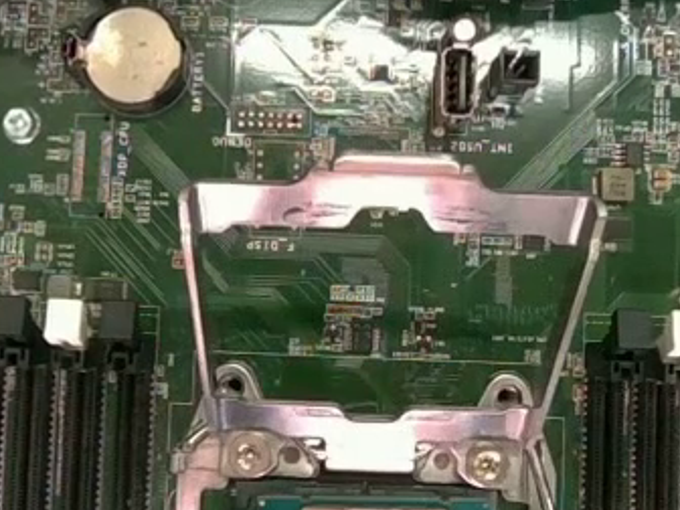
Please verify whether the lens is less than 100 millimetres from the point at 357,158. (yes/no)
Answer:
No
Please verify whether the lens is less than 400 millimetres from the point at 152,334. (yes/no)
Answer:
Yes
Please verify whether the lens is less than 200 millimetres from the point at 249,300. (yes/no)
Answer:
Yes
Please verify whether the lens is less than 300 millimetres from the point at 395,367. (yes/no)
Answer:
Yes
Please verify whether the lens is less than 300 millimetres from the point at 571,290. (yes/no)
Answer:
Yes
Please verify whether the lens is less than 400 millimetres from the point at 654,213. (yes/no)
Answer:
Yes
